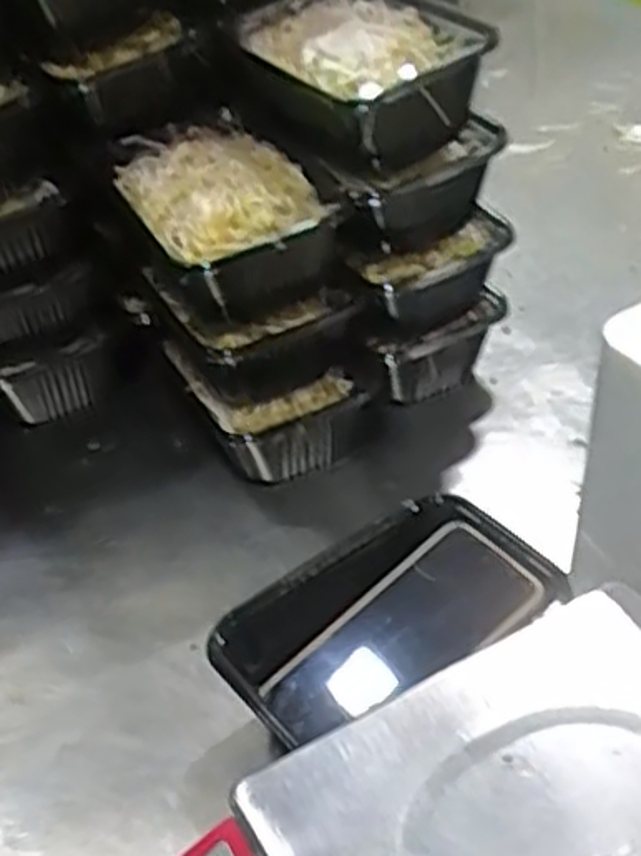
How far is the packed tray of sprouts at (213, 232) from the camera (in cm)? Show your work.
Edge pixels: (112, 204), (345, 204)
Physical size ≈ 15.4 cm
Apparent size = 345 − 112 = 233 px
Focal length ≈ 1020 px
Distance = focal length × physical size ÷ apparent size = 1020 × 15.4 ÷ 233 = 67.4 cm
